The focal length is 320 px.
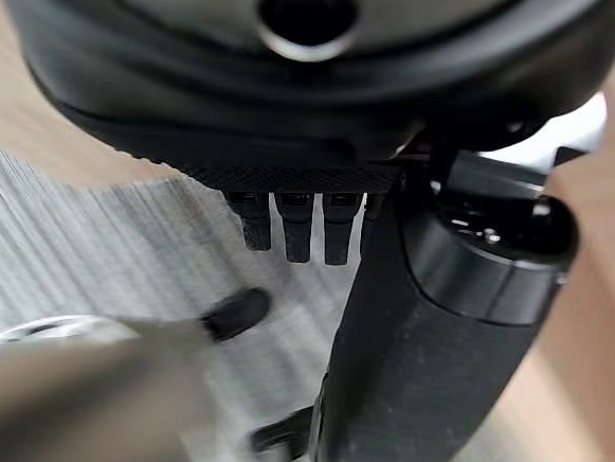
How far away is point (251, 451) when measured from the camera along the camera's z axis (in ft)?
1.861

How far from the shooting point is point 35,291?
55.6cm

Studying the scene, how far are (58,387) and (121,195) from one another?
427 millimetres

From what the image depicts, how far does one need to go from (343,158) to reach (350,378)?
4.5 centimetres

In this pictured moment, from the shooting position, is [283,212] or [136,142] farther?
[283,212]

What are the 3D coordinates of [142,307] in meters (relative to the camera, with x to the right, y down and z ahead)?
(-0.283, 0.133, 0.564)

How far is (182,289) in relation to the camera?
569 mm

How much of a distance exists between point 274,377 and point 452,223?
59.8cm

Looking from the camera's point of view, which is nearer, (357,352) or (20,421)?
(357,352)

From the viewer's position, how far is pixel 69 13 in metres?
0.044

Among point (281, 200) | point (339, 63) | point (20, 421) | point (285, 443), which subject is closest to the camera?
point (339, 63)

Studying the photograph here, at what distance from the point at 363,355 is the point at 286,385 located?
1.911 feet

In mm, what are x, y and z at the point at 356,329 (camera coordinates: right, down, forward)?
(10, 19, 62)

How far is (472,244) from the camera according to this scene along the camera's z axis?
4.6cm

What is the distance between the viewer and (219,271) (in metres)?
0.575

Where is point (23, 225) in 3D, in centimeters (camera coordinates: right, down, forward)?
(-46.8, -0.9, 55.8)

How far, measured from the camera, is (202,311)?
0.571 metres

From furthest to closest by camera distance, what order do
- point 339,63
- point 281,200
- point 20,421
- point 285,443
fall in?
point 285,443, point 20,421, point 281,200, point 339,63

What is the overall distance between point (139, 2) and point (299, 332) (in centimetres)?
58.3

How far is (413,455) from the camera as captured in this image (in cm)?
6.0

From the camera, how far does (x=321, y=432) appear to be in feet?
0.250

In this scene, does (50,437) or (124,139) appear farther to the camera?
(50,437)
